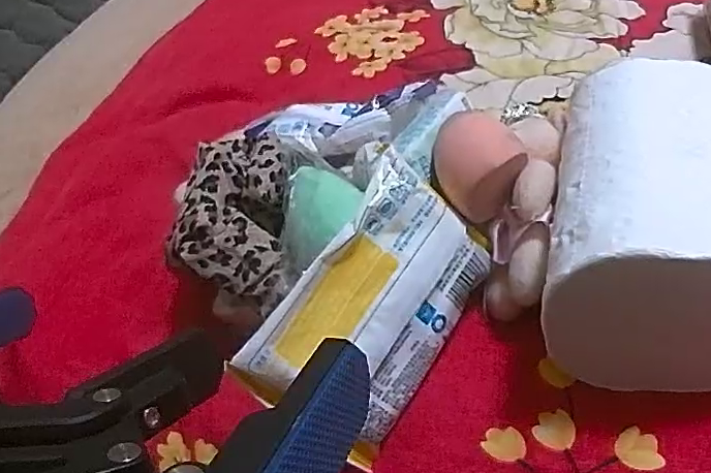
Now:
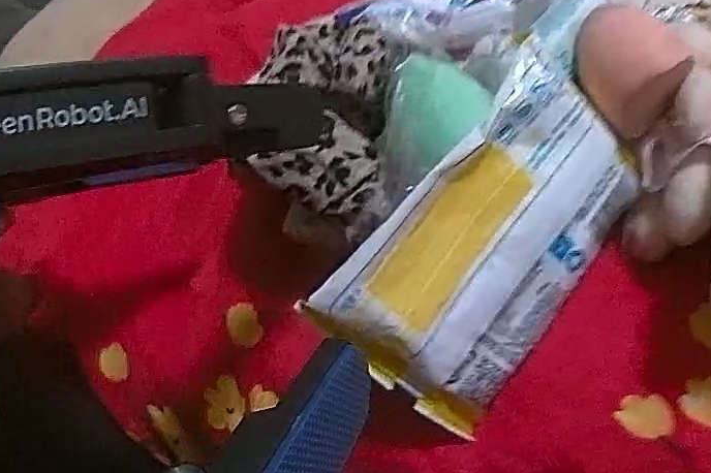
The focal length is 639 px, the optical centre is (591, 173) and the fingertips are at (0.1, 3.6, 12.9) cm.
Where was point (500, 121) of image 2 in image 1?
[367, 216]
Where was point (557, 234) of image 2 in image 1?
[421, 303]
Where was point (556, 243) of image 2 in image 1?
[421, 309]
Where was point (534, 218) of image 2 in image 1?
[401, 290]
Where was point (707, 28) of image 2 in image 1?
[549, 122]
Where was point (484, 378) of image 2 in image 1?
[374, 420]
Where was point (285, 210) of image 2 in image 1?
[214, 294]
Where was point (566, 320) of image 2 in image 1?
[439, 371]
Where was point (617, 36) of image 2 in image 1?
[463, 140]
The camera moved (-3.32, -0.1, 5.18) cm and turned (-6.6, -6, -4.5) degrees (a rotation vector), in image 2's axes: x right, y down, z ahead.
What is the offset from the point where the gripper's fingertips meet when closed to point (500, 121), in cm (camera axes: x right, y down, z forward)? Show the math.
In image 1: (367, 216)
Lens distortion: too large to triangulate
Estimated depth: about 18.5 cm
Right of the camera = (x - centre x) * depth / focal length = (500 - 591) * 18.5 / 639 = -2.6 cm
Down from the camera = (y - centre y) * depth / focal length = (121 - 173) * 18.5 / 639 = -1.5 cm
Offset = (right, down, depth) - fingertips = (-2.6, -1.5, 18.5) - (0.1, 3.6, 12.9) = (-2.7, -5.1, 5.6) cm
Would the fingertips close on that exact spot? no
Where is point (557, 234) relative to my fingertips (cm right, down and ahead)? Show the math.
In image 1: (421, 303)
Lens distortion: too large to triangulate
Estimated depth: about 19.8 cm
Right of the camera = (x - centre x) * depth / focal length = (557 - 591) * 19.8 / 639 = -1.1 cm
Down from the camera = (y - centre y) * depth / focal length = (234 - 173) * 19.8 / 639 = 1.9 cm
Offset = (right, down, depth) - fingertips = (-1.1, 1.9, 19.8) - (0.1, 3.6, 12.9) = (-1.2, -1.7, 6.9) cm
Would the fingertips close on that exact spot? no
